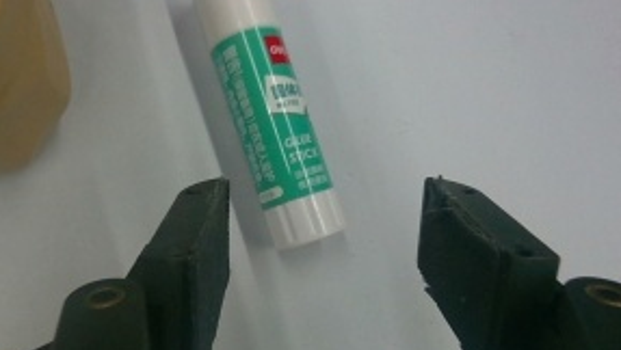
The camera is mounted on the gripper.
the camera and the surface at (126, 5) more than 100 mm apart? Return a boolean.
true
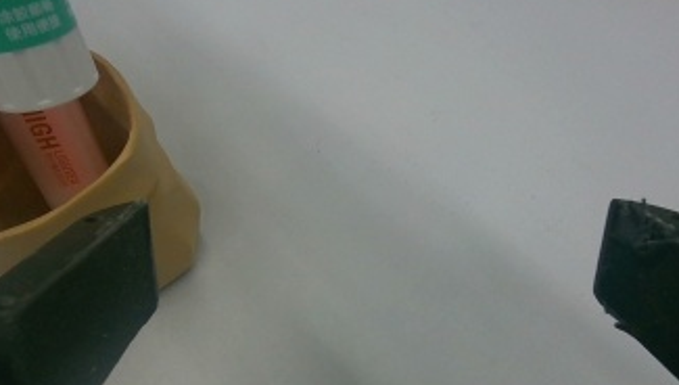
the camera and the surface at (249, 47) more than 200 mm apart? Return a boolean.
true
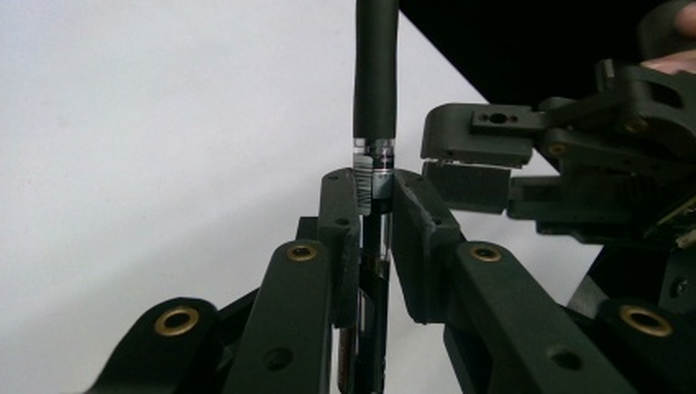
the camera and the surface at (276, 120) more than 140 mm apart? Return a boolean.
true
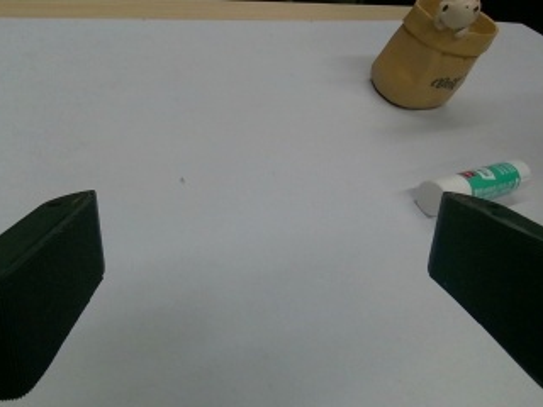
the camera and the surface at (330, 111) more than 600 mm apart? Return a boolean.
false
